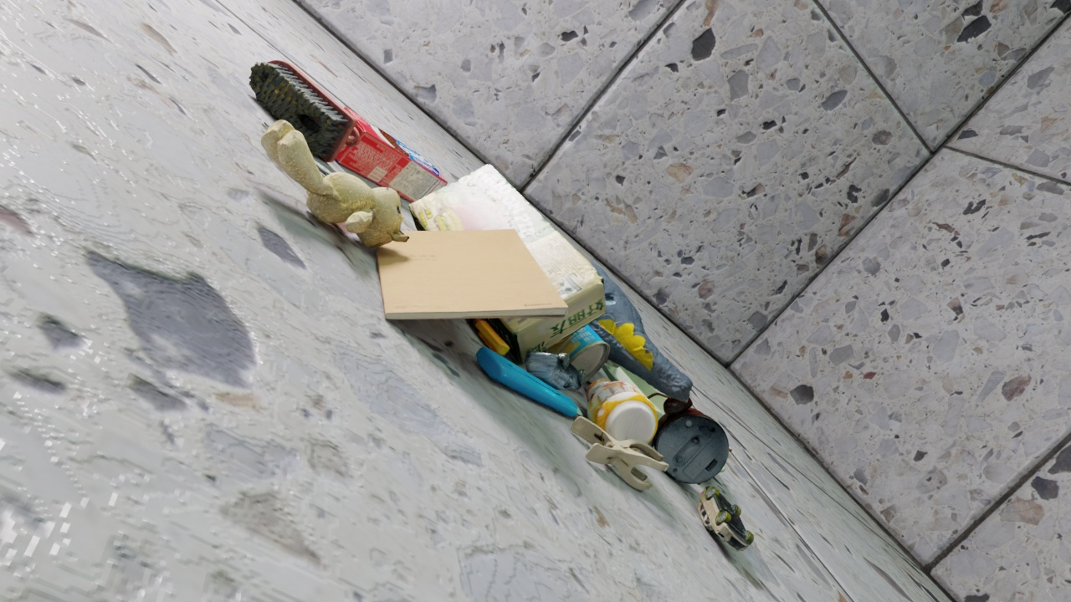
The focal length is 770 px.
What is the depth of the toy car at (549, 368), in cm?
78.1
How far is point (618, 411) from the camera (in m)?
0.767
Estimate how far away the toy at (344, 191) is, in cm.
68.3
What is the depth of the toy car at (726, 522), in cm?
80.7
